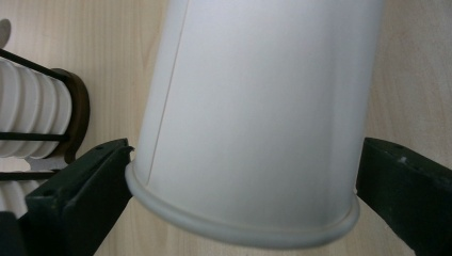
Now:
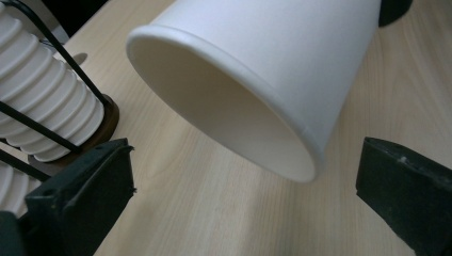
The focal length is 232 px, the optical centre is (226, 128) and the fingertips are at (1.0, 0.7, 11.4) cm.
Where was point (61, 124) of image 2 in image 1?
[33, 123]
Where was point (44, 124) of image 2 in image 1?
[16, 130]
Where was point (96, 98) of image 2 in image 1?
[51, 78]
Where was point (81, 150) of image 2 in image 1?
[69, 137]
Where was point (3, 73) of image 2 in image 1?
out of view
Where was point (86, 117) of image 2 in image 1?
[54, 104]
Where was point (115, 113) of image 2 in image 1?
[80, 86]
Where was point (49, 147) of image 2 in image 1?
[37, 146]
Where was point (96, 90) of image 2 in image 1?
[45, 69]
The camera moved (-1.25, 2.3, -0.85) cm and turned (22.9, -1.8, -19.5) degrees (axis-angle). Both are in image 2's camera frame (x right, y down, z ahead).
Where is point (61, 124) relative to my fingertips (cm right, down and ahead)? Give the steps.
In image 1: (33, 123)
Lens distortion: small
Without the rotation = (33, 123) rotated by (-22.9, 1.8, 19.5) degrees = (39, 152)
Shift in y = 152 − 124 = 28 px
Pixels from centre = 152 − 128 = 24 px
Depth = (focal length × move down − pixels from centre × move ahead) / shift = (232 × 2.3 − 24 × (-0.85)) / 28 = (533.6 − (-20.4)) / 28 = 554 / 28 = 19.8 cm
Right of the camera = (x − centre x) × depth / focal length = (61 − 226) × 19.8 / 232 = -14.1 cm
Down from the camera = (y − centre y) × depth / focal length = (124 − 128) × 19.8 / 232 = -0.3 cm
Offset = (right, down, depth) − fingertips = (-14.1, -0.3, 19.8) − (1.0, 0.7, 11.4) = (-15.1, -1.0, 8.4) cm
Between the fingers? no
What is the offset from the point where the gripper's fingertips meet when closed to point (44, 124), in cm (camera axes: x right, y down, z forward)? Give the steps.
In image 1: (16, 130)
Lens distortion: small
Without the rotation = (16, 130) rotated by (-22.9, 1.8, 19.5) degrees = (20, 152)
Shift in y = 152 − 124 = 28 px
Pixels from centre = 152 − 128 = 24 px
Depth = (focal length × move down − pixels from centre × move ahead) / shift = (232 × 2.3 − 24 × (-0.85)) / 28 = (533.6 − (-20.4)) / 28 = 554 / 28 = 19.8 cm
Right of the camera ≈ -15.7 cm
Down from the camera ≈ -0.4 cm
Offset = (right, down, depth) − fingertips = (-15.7, -0.4, 19.8) − (1.0, 0.7, 11.4) = (-16.7, -1.1, 8.4) cm
Between the fingers? no
